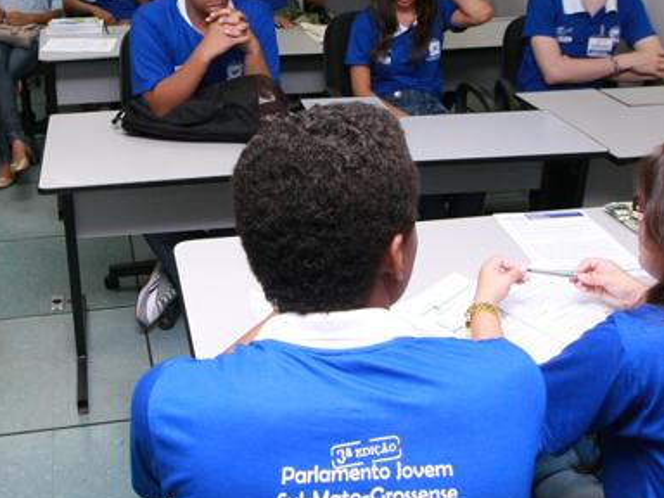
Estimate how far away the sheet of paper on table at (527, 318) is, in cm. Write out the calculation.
Edges: (398, 310), (612, 311)
True size ≈ 38.4 cm
Size in the image = sqrt((612 - 398)^2 + (311 - 310)^2) = 214 px
Focal length ≈ 790 px
Distance = focal length * true size / size in the image = 790 * 38.4 / 214 = 141.8 cm
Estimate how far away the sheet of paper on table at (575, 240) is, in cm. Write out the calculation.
Edges: (495, 215), (639, 270)
True size ≈ 34.2 cm
Size in the image = sqrt((639 - 495)^2 + (270 - 215)^2) = 154 px
Distance = focal length * true size / size in the image = 790 * 34.2 / 154 = 175.4 cm
